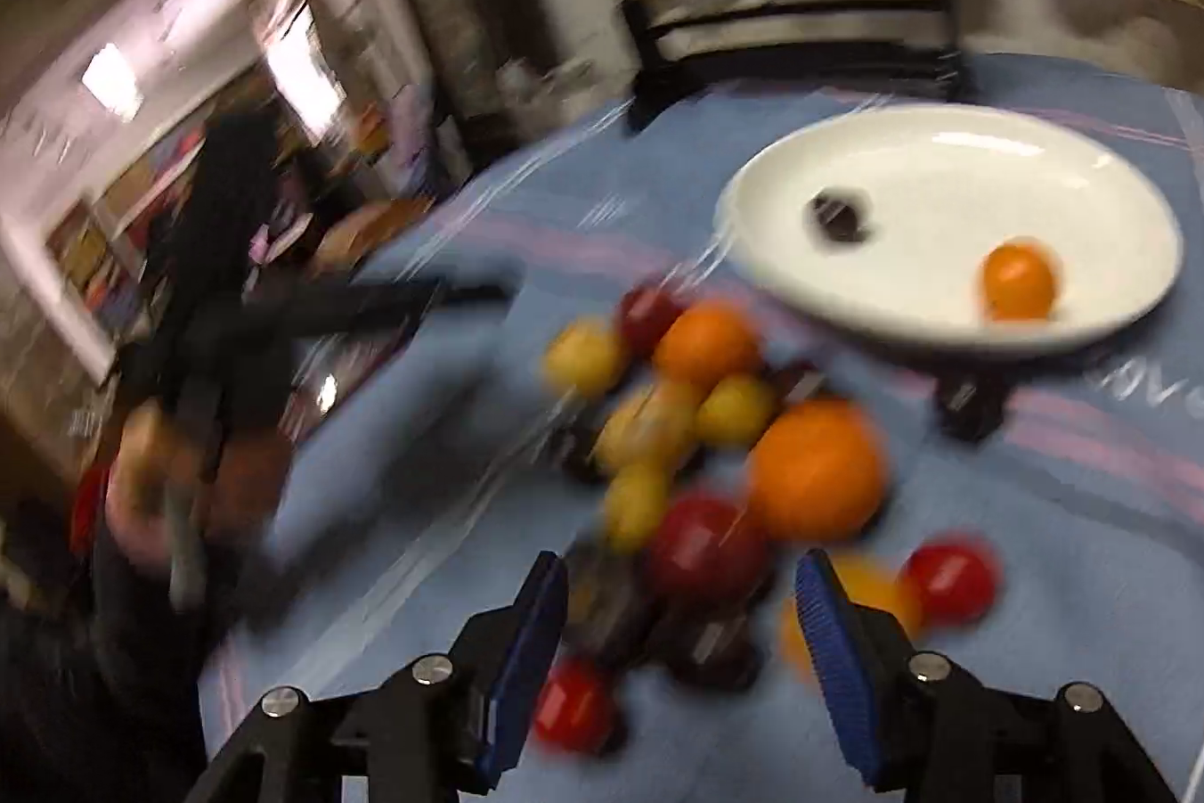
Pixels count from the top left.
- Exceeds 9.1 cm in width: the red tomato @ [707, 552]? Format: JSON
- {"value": false}
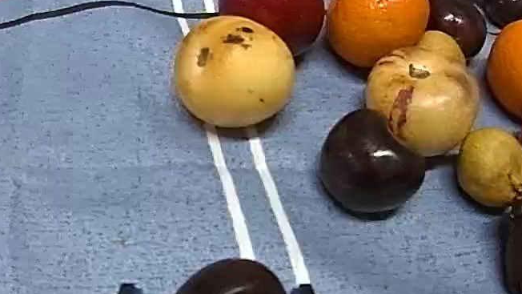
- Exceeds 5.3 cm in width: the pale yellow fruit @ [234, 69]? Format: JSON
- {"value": false}
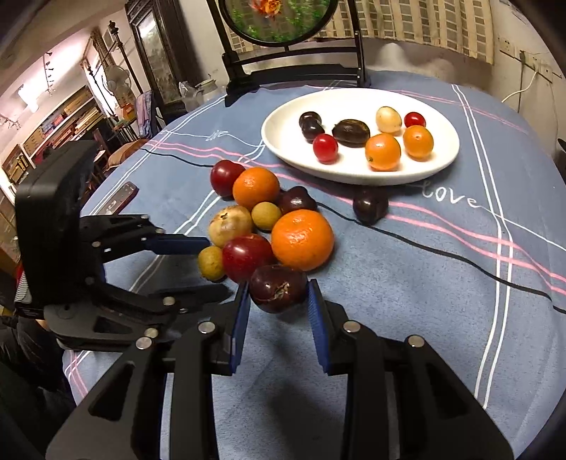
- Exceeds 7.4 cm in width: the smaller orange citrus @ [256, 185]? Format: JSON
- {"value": false}
